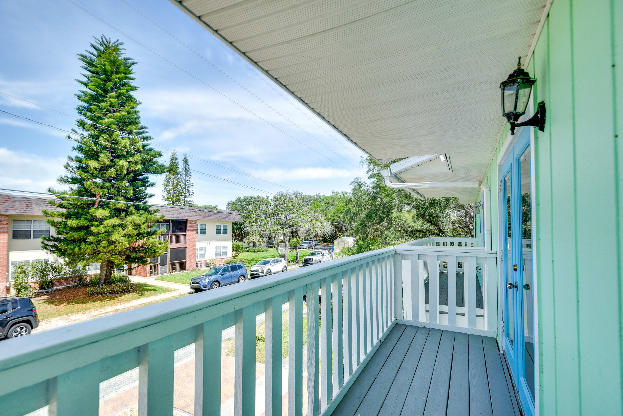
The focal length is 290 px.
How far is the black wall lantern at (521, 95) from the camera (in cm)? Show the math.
Edges: (519, 56), (527, 126)
Real size ≈ 32.7 cm
Size in the image = √((527 - 519)² + (126 - 56)²) = 70 px
Distance from the camera = focal length · real size / size in the image = 290 · 32.7 / 70 = 135.5 cm
